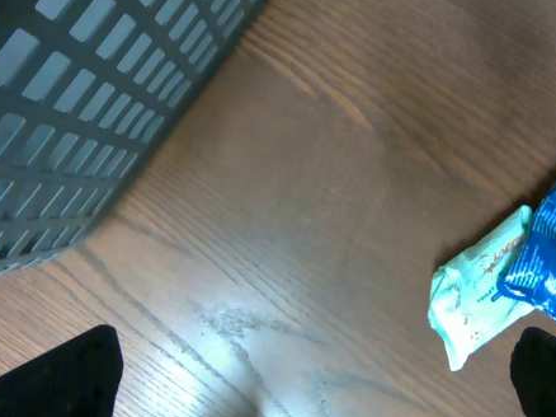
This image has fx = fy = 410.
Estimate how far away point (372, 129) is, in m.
0.373
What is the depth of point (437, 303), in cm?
32.9
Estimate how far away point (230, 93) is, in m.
0.382
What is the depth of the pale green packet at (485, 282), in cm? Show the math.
Real size ≈ 6.5 cm
Opposite edges: (461, 253), (515, 319)
Apparent size = √((515 − 461)² + (319 − 253)²) = 85 px
Distance = focal length × real size / apparent size = 410 × 6.5 / 85 = 31.4 cm
